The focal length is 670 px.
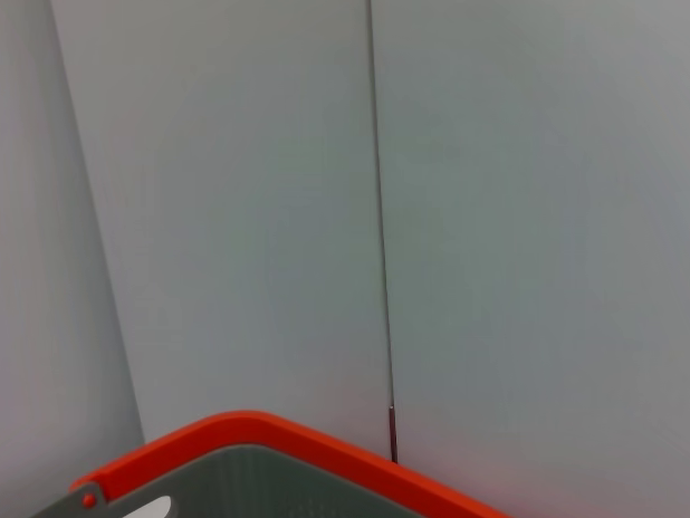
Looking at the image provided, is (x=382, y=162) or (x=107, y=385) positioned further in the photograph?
(x=107, y=385)

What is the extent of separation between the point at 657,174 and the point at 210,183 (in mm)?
347

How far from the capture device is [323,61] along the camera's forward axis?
1.360 ft

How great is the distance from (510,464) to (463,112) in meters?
0.21

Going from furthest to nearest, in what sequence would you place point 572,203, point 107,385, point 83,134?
point 107,385, point 83,134, point 572,203

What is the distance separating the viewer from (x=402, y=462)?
46.8 cm

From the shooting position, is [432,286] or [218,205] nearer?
[432,286]

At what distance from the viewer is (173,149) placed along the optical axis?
1.842ft

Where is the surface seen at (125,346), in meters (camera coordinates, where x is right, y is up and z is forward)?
(-0.239, -0.096, 0.744)

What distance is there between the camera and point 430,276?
0.40 meters

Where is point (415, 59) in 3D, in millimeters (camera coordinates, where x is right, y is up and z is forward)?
(38, 106, 363)

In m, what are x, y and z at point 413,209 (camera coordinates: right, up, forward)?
(0.040, 0.029, 0.394)

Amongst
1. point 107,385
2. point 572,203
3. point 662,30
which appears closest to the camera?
point 662,30

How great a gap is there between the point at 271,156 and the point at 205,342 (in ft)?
0.73

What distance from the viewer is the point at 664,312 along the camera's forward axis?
0.31 m

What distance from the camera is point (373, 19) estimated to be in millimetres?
378

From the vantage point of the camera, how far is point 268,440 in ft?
1.66

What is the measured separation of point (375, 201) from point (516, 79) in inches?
4.74

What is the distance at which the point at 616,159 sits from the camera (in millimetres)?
305

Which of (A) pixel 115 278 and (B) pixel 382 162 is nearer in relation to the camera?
(B) pixel 382 162

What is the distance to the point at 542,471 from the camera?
386 mm

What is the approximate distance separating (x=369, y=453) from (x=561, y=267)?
0.20 m

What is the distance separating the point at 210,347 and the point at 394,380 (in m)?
0.23
